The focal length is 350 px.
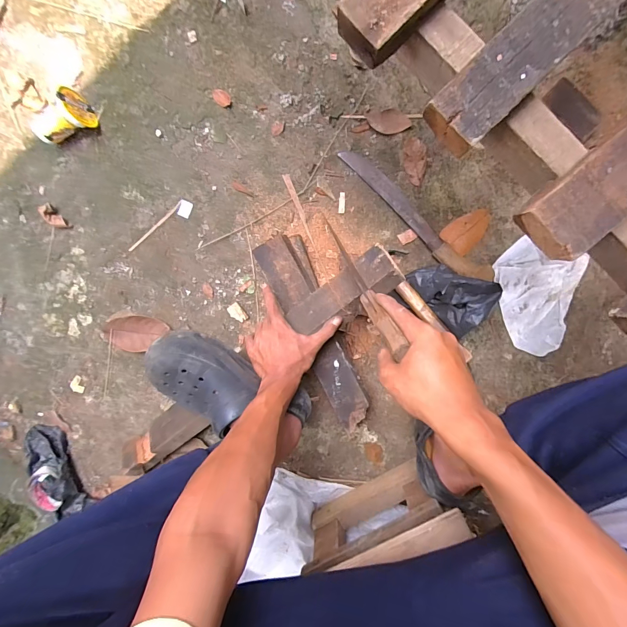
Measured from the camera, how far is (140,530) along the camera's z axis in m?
0.32

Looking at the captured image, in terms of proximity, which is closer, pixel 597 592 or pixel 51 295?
pixel 597 592

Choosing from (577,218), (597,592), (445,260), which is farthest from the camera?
(445,260)

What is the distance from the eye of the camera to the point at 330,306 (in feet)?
1.74

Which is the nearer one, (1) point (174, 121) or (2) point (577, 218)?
(2) point (577, 218)

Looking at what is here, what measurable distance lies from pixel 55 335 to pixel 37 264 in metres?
0.15

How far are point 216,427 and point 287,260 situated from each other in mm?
286

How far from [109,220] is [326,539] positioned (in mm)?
738

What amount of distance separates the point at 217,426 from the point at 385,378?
11.13 inches

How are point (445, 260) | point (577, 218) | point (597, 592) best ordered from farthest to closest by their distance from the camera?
point (445, 260), point (577, 218), point (597, 592)

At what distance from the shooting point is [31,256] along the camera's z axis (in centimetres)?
70.6

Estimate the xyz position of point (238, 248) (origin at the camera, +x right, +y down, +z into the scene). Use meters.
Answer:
(-0.147, -0.128, 0.685)

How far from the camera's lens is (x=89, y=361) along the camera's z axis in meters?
0.73

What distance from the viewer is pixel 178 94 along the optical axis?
653 millimetres

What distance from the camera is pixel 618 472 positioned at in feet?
0.97

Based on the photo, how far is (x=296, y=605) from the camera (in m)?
0.33

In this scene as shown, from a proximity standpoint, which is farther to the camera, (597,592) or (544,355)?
(544,355)

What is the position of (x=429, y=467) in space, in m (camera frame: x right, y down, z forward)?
(0.191, 0.255, 0.576)

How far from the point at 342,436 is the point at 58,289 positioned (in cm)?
65.7

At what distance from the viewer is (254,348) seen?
21.44 inches

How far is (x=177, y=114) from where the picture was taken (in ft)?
2.16

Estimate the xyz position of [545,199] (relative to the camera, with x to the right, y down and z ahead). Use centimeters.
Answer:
(21.7, -10.7, 32.6)

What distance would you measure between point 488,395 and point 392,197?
0.42 meters
